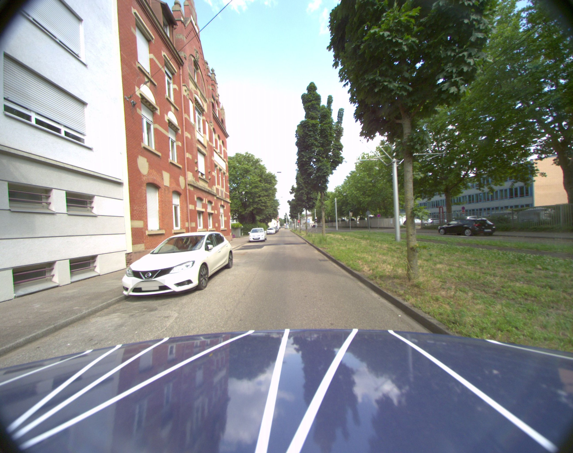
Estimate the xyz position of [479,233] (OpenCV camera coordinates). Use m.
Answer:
(15.08, 0.40, 15.85)

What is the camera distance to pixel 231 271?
8041 millimetres

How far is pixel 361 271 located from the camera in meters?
6.51

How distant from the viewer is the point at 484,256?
7.66 meters

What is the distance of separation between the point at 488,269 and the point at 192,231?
14.7 metres

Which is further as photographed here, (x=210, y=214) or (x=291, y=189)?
(x=291, y=189)

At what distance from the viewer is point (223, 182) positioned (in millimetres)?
22201

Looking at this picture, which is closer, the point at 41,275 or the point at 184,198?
the point at 41,275

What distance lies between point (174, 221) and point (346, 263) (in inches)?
412

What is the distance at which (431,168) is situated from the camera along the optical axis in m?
25.4

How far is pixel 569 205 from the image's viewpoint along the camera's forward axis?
45.2 ft

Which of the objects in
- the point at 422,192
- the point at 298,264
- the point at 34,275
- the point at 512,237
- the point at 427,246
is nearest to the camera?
the point at 34,275

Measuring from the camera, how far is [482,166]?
2196 centimetres

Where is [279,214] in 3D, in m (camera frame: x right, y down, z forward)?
(-3.06, -5.42, 74.26)

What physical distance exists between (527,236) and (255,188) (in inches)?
1376

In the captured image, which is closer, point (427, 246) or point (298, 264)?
point (298, 264)

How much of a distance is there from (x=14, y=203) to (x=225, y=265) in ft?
18.0

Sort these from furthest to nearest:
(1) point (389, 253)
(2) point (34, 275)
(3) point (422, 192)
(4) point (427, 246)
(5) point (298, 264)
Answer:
(3) point (422, 192) > (4) point (427, 246) > (1) point (389, 253) > (5) point (298, 264) > (2) point (34, 275)

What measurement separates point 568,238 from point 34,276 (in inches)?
979

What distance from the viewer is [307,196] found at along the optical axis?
84.1ft

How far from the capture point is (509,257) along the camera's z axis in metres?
7.07

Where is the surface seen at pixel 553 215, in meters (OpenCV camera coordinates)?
(20.31, -1.02, 15.35)

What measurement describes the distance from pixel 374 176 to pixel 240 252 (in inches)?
1358
